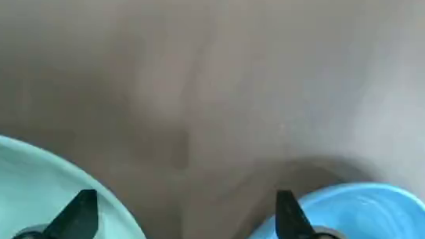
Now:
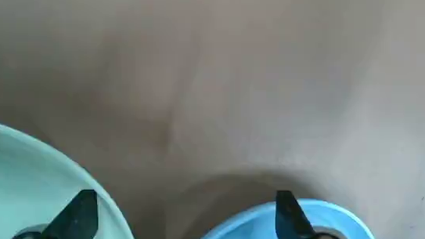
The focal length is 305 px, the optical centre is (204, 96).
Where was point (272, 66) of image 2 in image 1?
[305, 28]
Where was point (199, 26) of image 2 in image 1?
out of view
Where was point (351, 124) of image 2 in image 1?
[390, 91]
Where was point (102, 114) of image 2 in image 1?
[129, 83]
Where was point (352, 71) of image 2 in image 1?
[391, 33]
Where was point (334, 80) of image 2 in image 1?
[371, 43]
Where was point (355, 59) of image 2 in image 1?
[394, 20]
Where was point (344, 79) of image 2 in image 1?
[382, 42]
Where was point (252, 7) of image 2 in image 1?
out of view
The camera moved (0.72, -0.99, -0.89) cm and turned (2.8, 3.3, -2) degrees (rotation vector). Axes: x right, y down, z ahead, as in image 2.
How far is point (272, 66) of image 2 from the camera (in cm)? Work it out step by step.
Match in image 1: (305, 28)
Lens distortion: small
With the camera's turn undone = (305, 28) rotated by (-2.8, -3.3, 2) degrees = (287, 48)
Disparity in y = 48 - 66 = -18 px
Pixels from centre = 48 - 96 = -48 px
Depth = (focal length * move down - pixels from centre * move ahead) / disparity = (305 * (-0.99) - (-48) * (-0.89)) / (-18) = (-301.95 - 42.72) / (-18) = -344.67 / (-18) = 19.1 cm
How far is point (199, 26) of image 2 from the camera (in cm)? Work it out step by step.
Match in image 1: out of view, so can't triangulate
Depth by eye ≈ 17.3 cm
